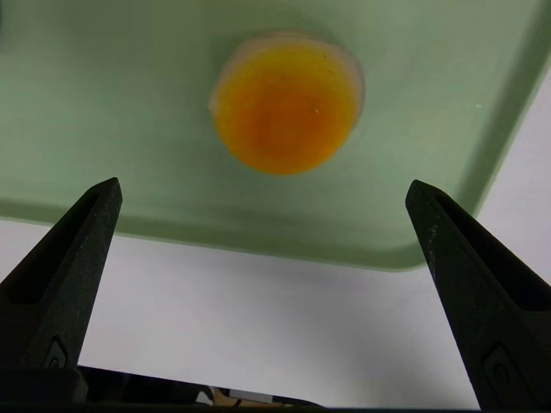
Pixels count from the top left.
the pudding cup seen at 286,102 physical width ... 6 cm.
